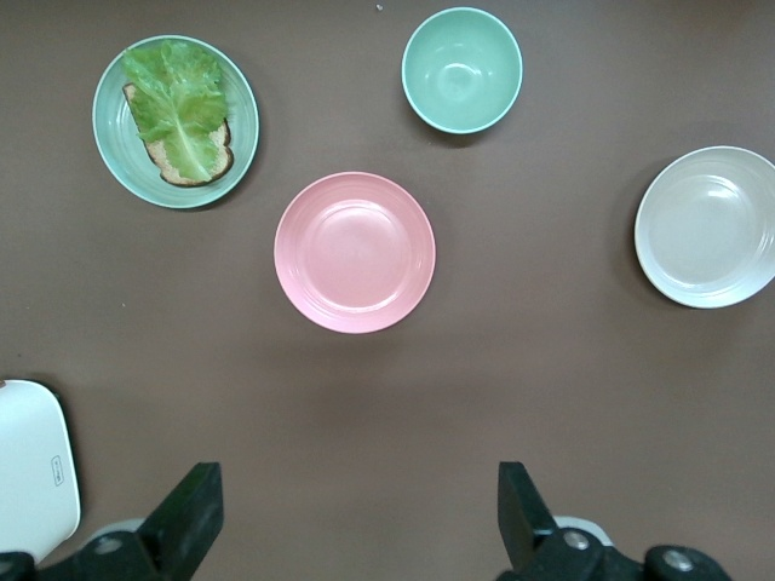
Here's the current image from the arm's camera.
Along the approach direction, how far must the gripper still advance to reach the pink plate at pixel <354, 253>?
The gripper's remaining advance to be level with the pink plate at pixel <354, 253> is 0.442 m.
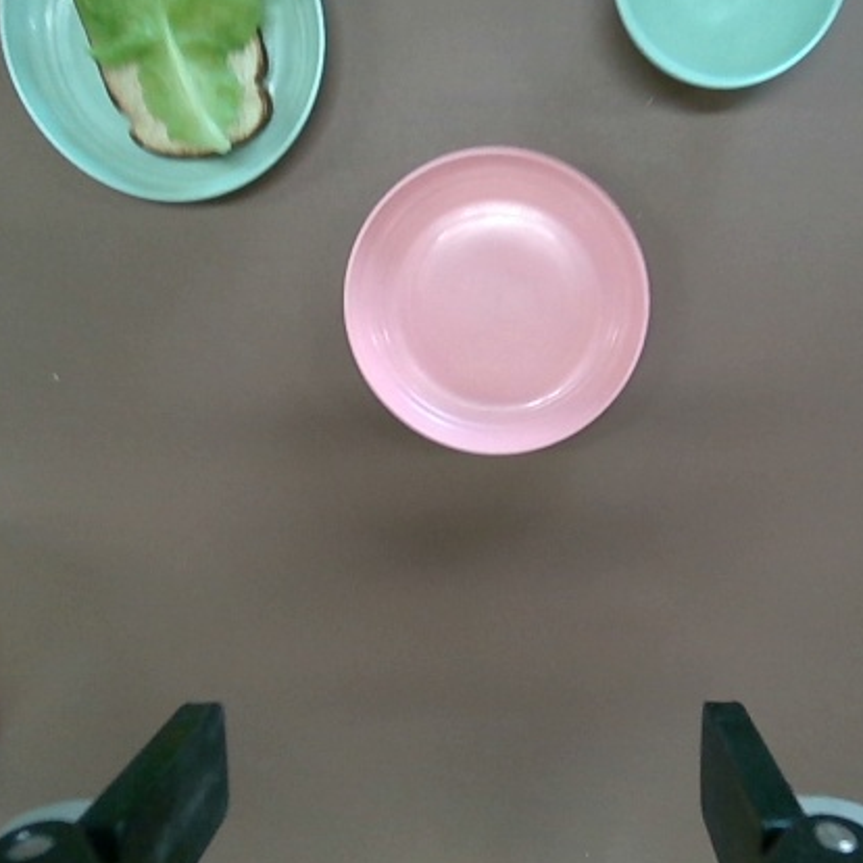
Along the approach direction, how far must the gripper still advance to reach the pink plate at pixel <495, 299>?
The gripper's remaining advance to be level with the pink plate at pixel <495, 299> is 0.393 m.
